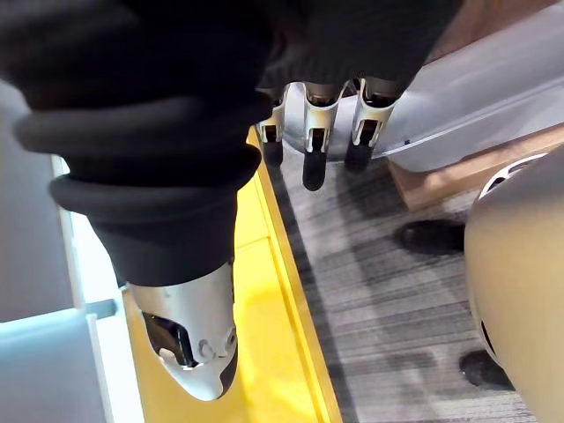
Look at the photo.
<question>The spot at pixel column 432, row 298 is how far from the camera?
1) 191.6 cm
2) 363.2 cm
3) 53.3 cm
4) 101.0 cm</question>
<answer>3) 53.3 cm</answer>
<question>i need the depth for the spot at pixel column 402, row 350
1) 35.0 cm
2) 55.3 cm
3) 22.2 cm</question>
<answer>2) 55.3 cm</answer>
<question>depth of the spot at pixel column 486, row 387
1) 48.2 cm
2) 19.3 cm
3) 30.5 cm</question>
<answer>1) 48.2 cm</answer>
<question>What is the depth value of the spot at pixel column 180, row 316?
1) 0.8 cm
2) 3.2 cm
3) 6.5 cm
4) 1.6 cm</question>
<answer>3) 6.5 cm</answer>
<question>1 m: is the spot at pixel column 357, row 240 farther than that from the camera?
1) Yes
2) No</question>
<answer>2) No</answer>
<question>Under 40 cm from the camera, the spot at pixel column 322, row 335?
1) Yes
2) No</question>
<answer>2) No</answer>
